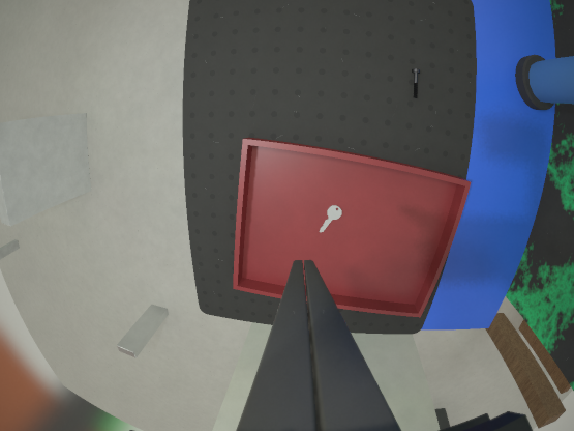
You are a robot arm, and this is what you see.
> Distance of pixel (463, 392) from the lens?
173.6 cm
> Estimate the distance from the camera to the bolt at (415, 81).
29.3 cm
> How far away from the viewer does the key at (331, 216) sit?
37.4 cm
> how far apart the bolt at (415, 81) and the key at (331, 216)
22.2 cm
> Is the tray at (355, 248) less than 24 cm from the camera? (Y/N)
N
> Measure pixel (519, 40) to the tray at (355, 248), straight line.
44.7 cm
